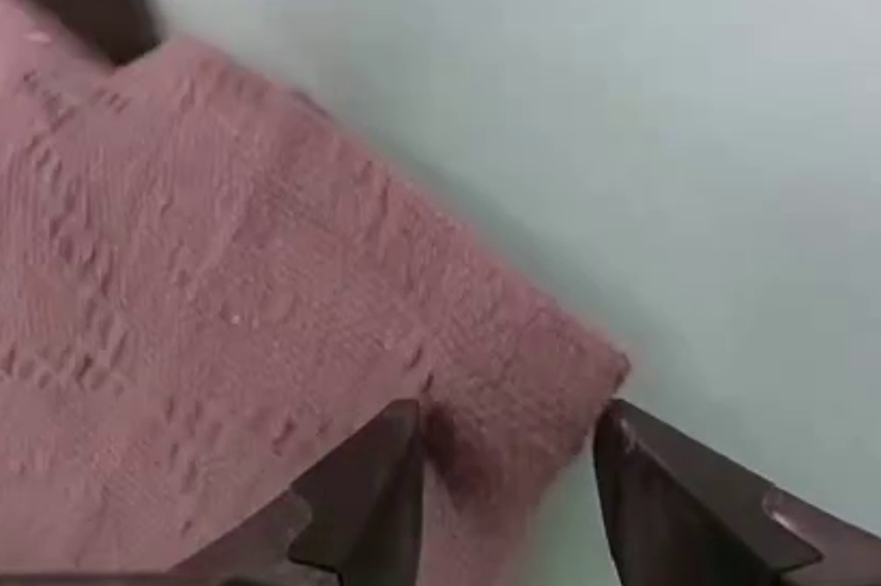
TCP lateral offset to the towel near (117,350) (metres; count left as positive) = 0.073
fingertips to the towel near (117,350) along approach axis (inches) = 1.1
